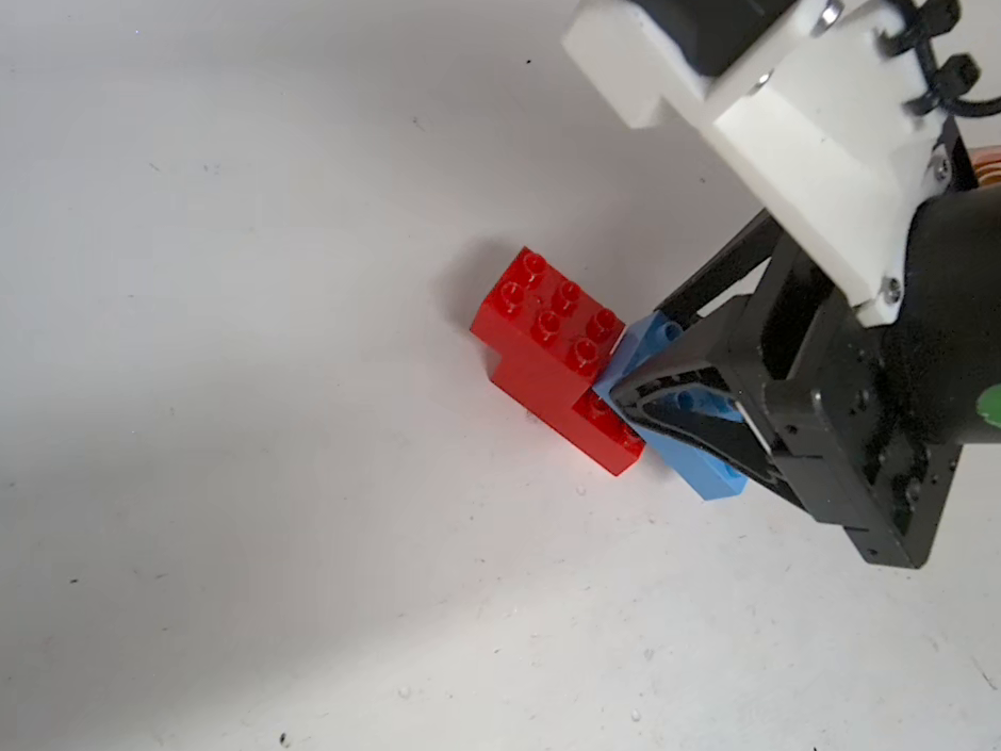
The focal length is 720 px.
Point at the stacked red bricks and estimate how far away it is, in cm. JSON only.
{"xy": [552, 347], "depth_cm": 26.0}
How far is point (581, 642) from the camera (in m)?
0.262
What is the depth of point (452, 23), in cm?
35.2
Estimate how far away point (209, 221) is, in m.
0.273
